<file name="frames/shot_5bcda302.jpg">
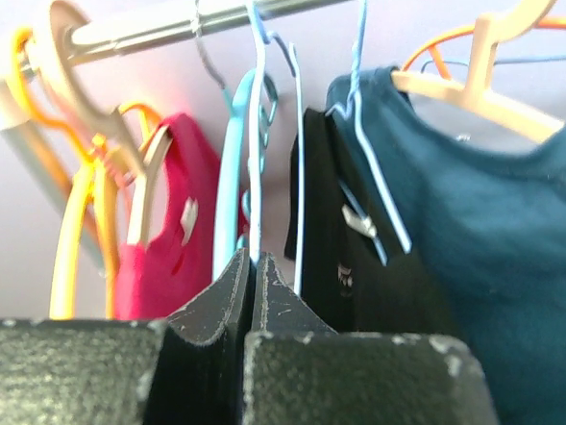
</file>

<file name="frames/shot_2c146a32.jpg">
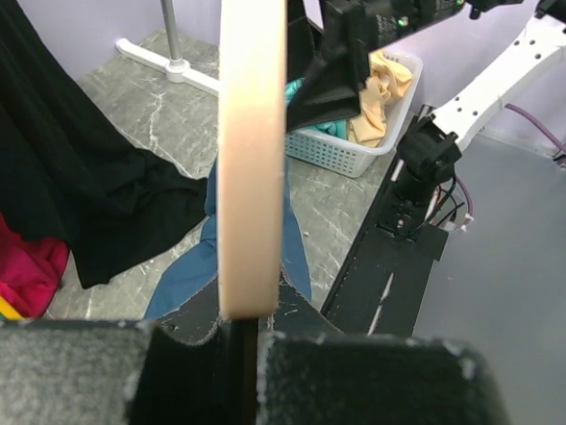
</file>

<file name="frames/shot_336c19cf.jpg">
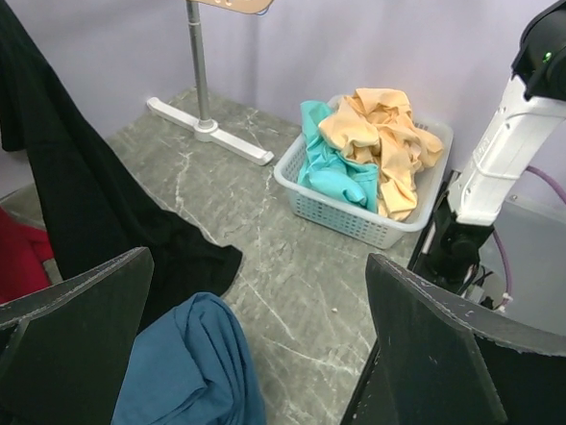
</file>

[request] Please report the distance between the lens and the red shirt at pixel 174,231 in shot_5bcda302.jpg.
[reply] Close to 28.3 cm.
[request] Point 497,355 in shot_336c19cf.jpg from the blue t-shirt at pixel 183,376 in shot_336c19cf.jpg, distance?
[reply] 34.2 cm or so.
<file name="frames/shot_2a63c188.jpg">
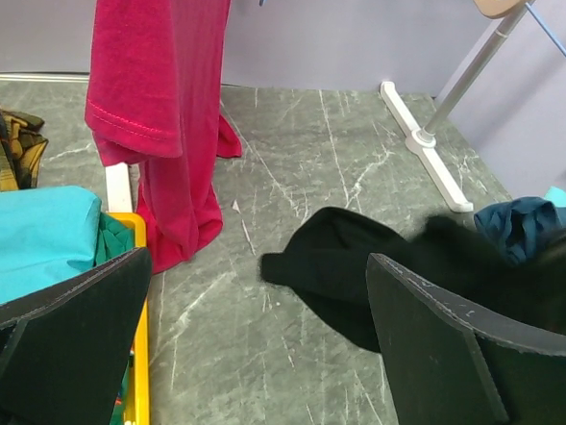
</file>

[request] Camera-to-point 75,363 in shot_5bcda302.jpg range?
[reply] Depth: 3.1 cm.
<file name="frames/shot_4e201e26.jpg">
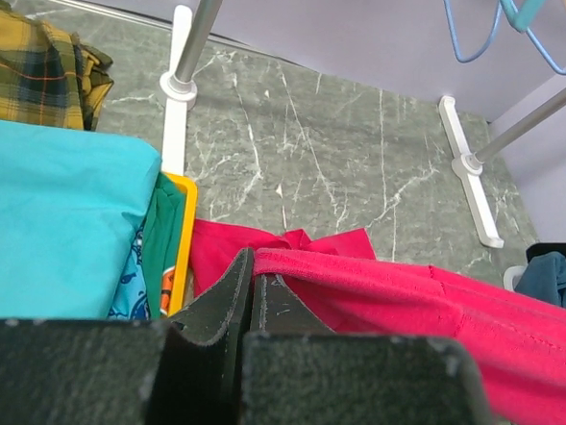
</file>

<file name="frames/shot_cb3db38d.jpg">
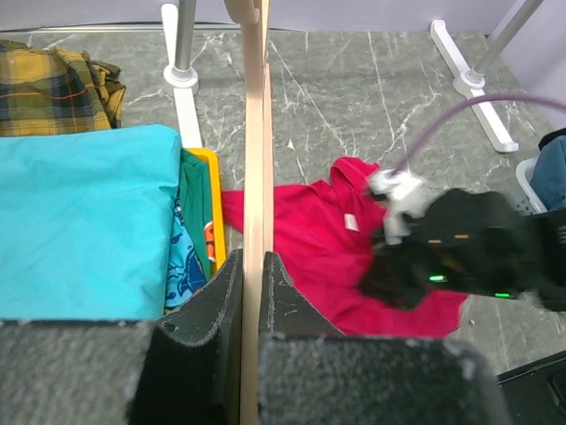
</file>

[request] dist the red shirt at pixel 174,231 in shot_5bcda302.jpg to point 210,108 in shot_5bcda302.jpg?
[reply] I get 21.7 cm.
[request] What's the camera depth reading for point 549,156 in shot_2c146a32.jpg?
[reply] Somewhere near 77.7 cm.
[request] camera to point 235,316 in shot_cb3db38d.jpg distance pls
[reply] 8.4 cm, roughly.
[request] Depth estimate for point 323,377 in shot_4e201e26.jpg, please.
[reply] Looks like 3.1 cm.
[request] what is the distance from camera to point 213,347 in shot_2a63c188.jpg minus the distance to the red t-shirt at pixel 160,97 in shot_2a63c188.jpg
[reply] Roughly 17.4 cm.
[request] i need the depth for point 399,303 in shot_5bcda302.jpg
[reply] 24.7 cm, roughly.
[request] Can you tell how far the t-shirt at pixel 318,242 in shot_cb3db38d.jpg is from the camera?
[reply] Estimated at 52.9 cm.
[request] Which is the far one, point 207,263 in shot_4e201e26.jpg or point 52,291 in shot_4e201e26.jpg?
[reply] Point 207,263 in shot_4e201e26.jpg is the farther one.
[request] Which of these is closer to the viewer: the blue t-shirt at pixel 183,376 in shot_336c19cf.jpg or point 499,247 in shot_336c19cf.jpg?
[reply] The blue t-shirt at pixel 183,376 in shot_336c19cf.jpg, I think.
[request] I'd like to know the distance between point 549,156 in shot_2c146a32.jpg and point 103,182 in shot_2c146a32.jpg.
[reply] About 84.7 cm, straight-line.
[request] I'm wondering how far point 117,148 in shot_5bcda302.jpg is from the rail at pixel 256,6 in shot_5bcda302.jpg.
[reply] Roughly 13.0 cm in a straight line.
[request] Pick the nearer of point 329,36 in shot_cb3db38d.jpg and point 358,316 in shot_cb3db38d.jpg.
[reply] It's point 358,316 in shot_cb3db38d.jpg.
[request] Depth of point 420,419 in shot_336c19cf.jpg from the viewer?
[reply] About 9.4 cm.
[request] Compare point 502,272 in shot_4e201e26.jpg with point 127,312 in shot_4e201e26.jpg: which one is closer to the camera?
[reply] Point 127,312 in shot_4e201e26.jpg, I think.
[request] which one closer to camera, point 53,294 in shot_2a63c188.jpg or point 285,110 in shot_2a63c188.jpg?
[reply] Point 53,294 in shot_2a63c188.jpg is nearer the lens.
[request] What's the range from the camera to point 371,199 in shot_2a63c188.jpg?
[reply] About 66.6 cm.
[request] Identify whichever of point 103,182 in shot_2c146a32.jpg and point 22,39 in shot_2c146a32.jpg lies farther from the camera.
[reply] That would be point 103,182 in shot_2c146a32.jpg.
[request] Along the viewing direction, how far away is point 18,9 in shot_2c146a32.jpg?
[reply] 49.3 cm, roughly.
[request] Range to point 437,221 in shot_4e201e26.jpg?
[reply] Maybe 69.3 cm.
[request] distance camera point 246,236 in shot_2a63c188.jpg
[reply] About 54.2 cm.
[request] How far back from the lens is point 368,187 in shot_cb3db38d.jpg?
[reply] The camera is 41.2 cm from point 368,187 in shot_cb3db38d.jpg.
